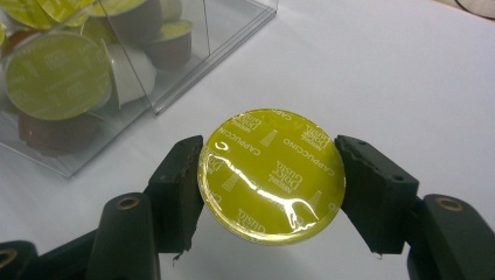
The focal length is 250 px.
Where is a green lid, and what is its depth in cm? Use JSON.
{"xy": [270, 176], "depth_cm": 8.8}
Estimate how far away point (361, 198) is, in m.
0.080
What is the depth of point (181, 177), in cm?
7.1
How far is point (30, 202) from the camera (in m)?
0.181
